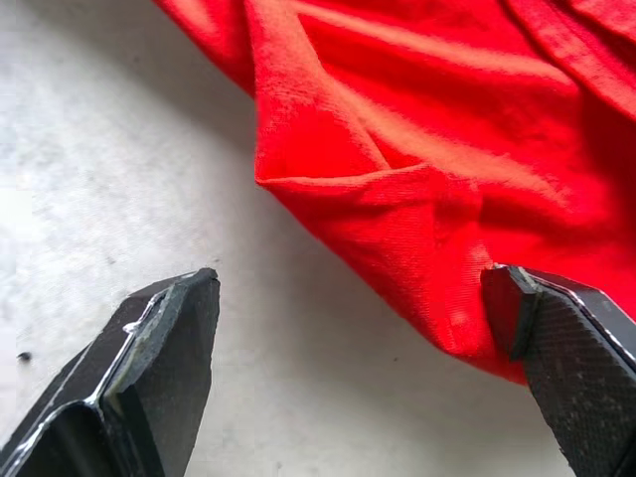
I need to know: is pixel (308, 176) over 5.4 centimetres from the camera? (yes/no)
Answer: Yes.
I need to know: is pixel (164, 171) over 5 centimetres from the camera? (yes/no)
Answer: Yes.
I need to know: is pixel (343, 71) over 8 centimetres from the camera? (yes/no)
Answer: Yes.
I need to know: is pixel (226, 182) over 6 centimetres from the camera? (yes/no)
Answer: Yes.
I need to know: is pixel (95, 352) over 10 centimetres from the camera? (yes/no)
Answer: No.
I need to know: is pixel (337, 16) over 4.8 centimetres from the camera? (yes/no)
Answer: Yes.
